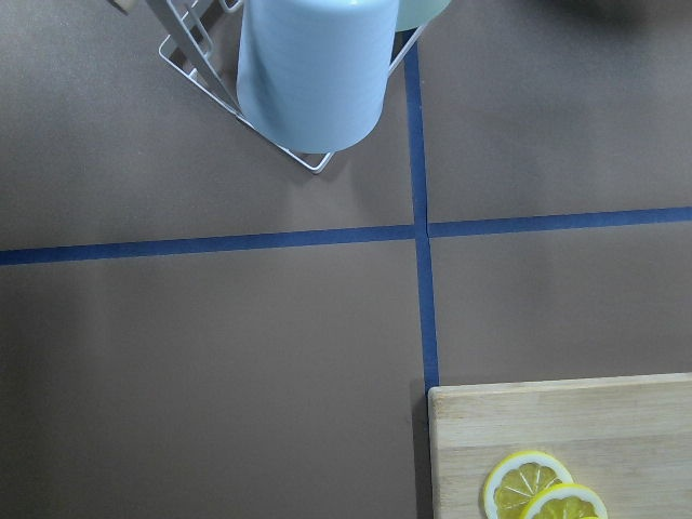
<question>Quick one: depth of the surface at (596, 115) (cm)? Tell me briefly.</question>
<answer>Maybe 34.1 cm.</answer>
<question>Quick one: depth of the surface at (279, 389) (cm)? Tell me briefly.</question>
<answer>Maybe 33.9 cm.</answer>
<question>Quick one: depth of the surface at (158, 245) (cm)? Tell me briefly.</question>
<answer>Maybe 34.0 cm.</answer>
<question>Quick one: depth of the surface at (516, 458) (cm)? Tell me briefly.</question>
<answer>Maybe 32.1 cm.</answer>
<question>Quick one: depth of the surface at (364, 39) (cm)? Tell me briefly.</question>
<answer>Maybe 19.6 cm.</answer>
